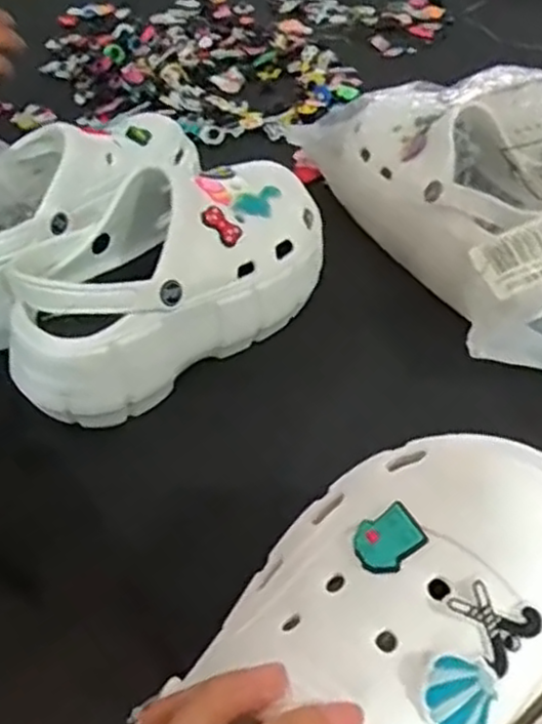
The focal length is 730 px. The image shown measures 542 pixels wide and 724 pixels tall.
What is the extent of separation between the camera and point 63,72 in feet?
2.737

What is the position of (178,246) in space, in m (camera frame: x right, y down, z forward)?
(-0.055, -0.069, 0.435)

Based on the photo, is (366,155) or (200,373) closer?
(366,155)

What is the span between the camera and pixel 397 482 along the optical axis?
29.3cm

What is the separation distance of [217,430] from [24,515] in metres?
0.367

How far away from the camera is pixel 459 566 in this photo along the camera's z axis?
26.2cm

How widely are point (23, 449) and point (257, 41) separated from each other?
77.0cm

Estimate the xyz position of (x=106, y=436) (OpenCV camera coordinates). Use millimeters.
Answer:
(-290, 130, 1280)

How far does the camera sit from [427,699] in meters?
0.233

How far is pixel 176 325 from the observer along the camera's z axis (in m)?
0.441

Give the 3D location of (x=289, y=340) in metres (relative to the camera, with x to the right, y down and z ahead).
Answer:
(0.030, -0.035, 1.222)

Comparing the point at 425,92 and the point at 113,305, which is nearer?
the point at 113,305

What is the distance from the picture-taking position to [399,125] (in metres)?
0.588

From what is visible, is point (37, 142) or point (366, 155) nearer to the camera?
point (37, 142)

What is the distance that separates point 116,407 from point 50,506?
2.988ft

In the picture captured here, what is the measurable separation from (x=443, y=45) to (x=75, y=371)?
2.211 ft

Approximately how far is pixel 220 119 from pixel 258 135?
0.049m

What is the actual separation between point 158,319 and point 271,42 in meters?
0.551

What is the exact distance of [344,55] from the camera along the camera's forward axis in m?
0.866

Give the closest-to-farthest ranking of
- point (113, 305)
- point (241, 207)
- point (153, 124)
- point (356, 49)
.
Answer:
point (113, 305), point (241, 207), point (153, 124), point (356, 49)

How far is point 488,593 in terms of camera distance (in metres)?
0.252

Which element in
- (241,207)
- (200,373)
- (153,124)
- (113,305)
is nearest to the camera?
(113,305)

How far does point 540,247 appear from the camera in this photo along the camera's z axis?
452 mm
